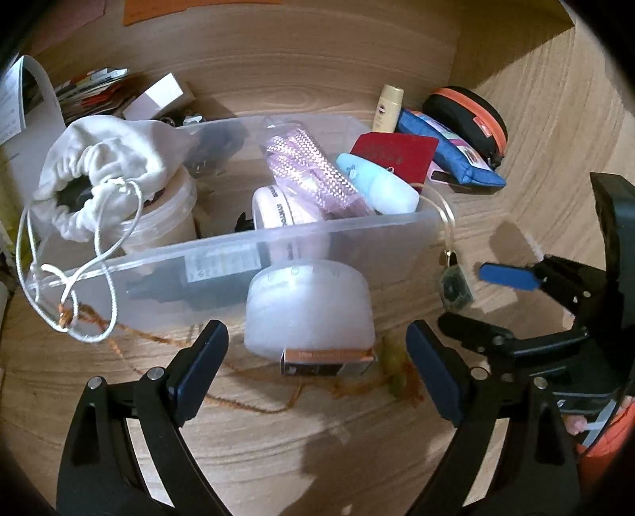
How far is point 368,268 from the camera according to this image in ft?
0.492

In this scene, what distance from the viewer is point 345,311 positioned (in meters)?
0.104

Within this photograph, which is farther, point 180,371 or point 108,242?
point 108,242

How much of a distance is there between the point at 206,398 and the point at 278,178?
0.428 ft

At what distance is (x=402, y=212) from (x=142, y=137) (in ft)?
0.486

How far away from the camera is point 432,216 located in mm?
122

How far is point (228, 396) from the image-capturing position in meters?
0.115

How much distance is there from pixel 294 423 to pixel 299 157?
14.3cm

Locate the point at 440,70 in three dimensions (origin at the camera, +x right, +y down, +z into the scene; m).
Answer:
(0.219, -0.330, 0.296)

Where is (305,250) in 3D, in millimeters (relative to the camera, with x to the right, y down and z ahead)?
(-5, -3, 113)

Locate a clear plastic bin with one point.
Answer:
[357, 238]

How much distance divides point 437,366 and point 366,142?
0.582ft

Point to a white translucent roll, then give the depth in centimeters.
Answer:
[309, 309], 9.7 centimeters

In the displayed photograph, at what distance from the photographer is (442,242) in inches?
8.71

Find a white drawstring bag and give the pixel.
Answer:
(103, 174)

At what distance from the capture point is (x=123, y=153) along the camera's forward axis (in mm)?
87

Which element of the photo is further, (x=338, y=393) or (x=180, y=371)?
(x=338, y=393)

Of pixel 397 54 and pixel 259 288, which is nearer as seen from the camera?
pixel 259 288

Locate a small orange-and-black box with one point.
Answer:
(326, 361)

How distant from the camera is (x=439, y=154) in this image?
0.882 feet

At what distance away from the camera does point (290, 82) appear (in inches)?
10.81
